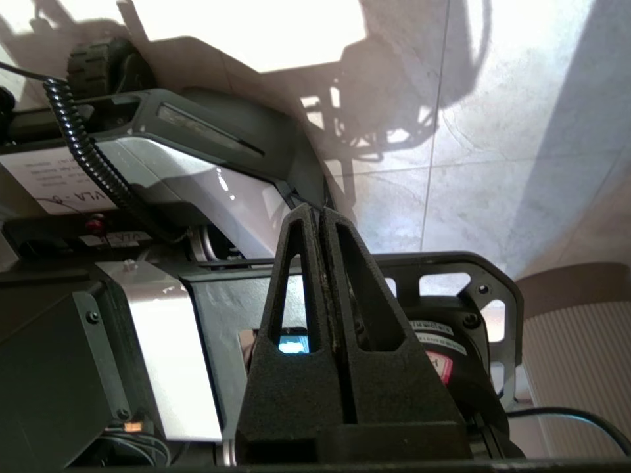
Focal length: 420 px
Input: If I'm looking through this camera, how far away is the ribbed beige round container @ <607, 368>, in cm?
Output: 79.2
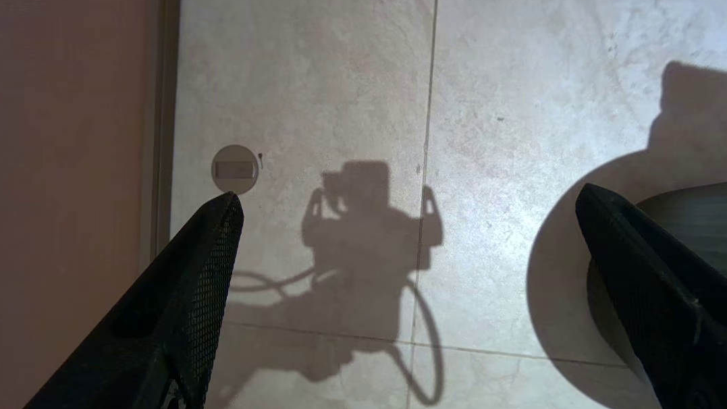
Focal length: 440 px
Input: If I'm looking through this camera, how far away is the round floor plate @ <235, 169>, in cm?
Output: 52.1
